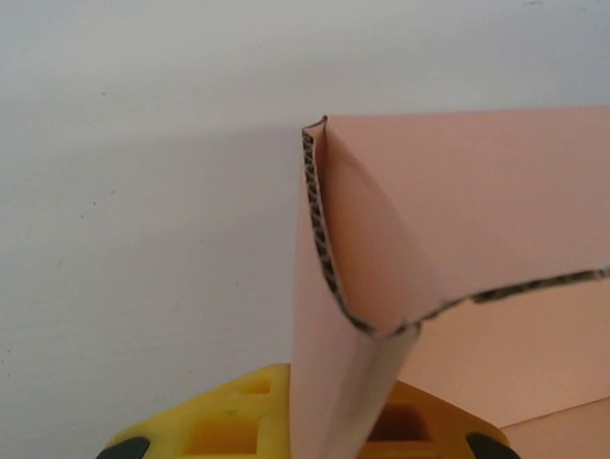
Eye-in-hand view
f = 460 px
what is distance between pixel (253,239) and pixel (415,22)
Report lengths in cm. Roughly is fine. 20cm
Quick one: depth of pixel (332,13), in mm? 306mm
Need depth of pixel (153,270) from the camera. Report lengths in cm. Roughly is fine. 21cm
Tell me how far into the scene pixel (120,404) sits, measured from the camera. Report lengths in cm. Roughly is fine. 18cm
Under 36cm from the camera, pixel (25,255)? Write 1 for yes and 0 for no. 1
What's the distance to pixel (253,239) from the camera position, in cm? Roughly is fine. 22cm
